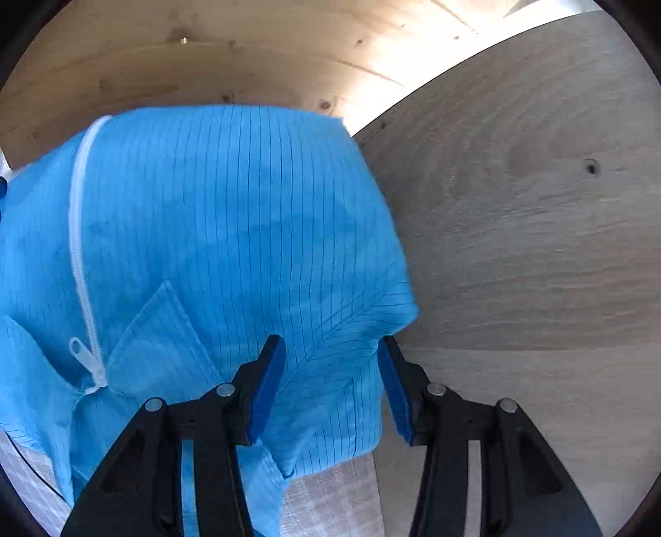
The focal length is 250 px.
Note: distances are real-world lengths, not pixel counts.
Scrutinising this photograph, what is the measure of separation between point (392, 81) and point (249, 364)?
0.812 ft

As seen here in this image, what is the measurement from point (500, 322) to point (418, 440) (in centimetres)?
7.1

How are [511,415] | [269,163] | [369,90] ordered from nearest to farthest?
[511,415] < [269,163] < [369,90]

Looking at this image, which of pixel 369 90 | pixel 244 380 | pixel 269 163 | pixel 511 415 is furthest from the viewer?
pixel 369 90

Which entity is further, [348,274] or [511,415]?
[348,274]

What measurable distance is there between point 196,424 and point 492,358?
134mm

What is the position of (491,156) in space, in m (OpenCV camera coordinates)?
(0.076, -0.057, 0.093)

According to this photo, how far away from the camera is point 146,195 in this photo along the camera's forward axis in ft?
0.349

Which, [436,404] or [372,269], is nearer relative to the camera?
[436,404]

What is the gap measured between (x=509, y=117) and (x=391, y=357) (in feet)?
0.411

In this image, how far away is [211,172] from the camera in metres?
0.115

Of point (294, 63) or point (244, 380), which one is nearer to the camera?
point (244, 380)

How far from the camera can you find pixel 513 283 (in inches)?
3.75

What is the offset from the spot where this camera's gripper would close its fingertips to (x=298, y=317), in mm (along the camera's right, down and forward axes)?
(-19, -14, 5)

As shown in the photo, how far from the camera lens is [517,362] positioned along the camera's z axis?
94 mm

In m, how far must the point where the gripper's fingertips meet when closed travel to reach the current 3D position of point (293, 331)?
0.023

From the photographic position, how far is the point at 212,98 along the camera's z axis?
0.159m

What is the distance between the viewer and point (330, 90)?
184 millimetres

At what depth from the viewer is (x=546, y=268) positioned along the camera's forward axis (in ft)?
0.263

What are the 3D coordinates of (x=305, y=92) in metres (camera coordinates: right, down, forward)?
(-0.023, -0.164, 0.182)

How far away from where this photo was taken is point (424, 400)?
0.077m

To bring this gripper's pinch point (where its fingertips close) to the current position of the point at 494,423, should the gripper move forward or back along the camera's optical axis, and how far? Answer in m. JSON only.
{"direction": "back", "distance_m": 0.066}

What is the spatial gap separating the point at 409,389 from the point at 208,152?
0.147 meters

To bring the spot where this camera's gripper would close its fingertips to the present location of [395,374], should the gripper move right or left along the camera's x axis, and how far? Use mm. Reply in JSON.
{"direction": "right", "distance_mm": 24}

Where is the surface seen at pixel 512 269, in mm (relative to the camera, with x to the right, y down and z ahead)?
(83, -3, 95)

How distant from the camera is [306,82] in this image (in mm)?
172
